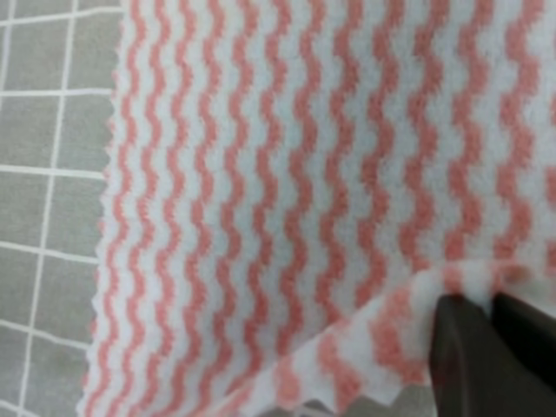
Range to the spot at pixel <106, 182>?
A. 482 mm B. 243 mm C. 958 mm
B
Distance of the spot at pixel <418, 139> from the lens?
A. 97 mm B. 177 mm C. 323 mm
B
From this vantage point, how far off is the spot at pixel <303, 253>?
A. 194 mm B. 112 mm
A
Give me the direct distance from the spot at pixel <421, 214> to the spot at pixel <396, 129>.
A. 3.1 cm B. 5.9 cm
A
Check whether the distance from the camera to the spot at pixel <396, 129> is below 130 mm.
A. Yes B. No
B
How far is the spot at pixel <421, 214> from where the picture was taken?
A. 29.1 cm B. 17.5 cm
B
